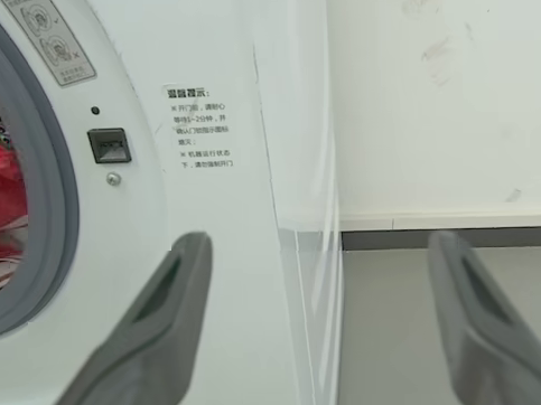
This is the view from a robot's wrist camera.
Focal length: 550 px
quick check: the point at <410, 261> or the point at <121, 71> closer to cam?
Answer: the point at <121, 71>
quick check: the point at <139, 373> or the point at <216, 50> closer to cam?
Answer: the point at <139, 373>
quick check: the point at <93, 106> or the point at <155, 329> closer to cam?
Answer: the point at <155, 329>
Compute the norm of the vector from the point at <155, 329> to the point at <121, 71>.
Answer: 261 millimetres
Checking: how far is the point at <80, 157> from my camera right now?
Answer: 358 millimetres
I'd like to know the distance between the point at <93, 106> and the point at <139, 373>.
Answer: 285 millimetres
